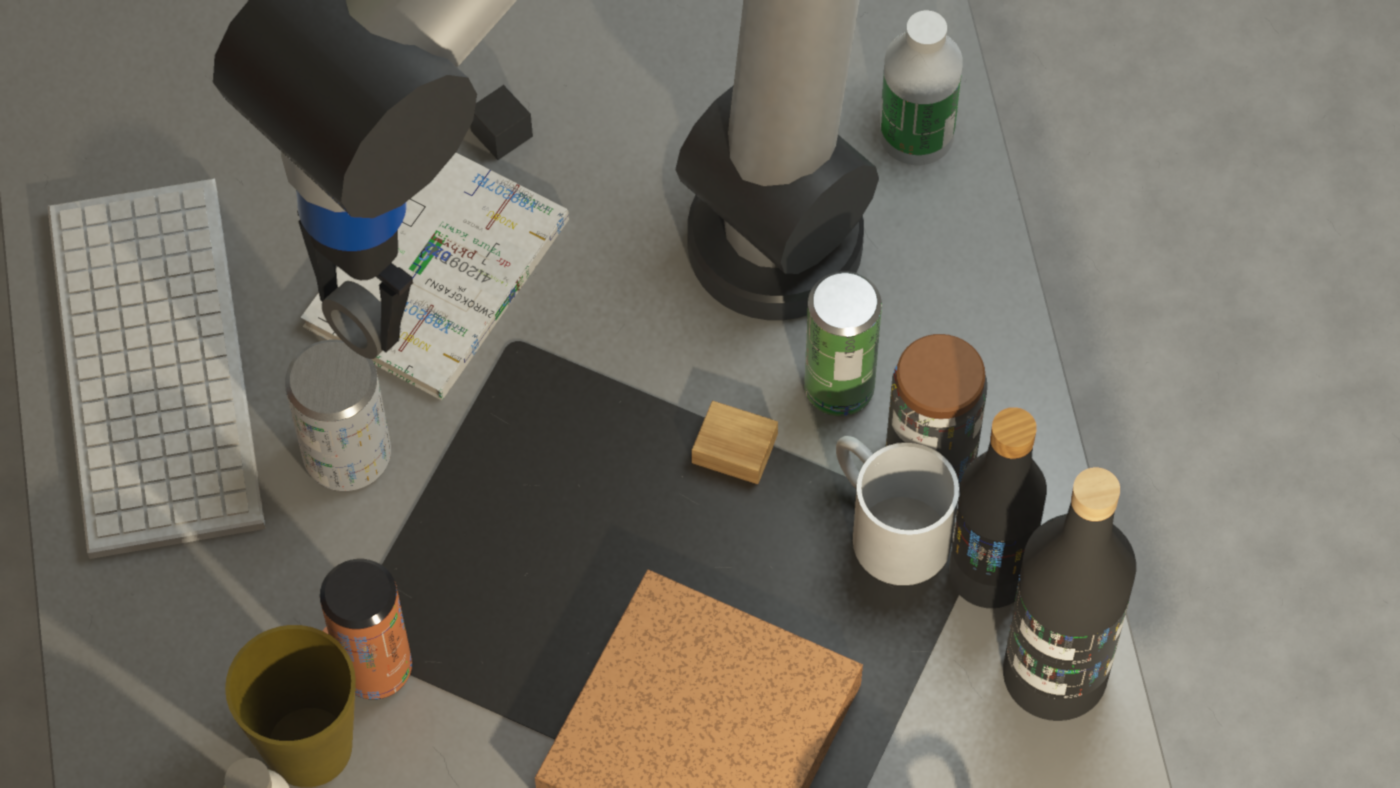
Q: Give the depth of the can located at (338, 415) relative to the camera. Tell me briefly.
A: Roughly 2.38 metres.
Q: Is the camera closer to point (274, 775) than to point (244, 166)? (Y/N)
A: Y
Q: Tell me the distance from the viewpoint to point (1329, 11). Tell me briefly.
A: Its depth is about 3.43 metres.
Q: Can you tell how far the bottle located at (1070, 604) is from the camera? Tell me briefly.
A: Approximately 2.23 metres.
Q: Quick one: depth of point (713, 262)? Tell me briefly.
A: I'd estimate 2.54 metres.
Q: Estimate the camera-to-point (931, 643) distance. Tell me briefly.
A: About 2.43 metres from the camera.
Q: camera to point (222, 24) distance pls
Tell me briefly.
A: Roughly 2.68 metres.
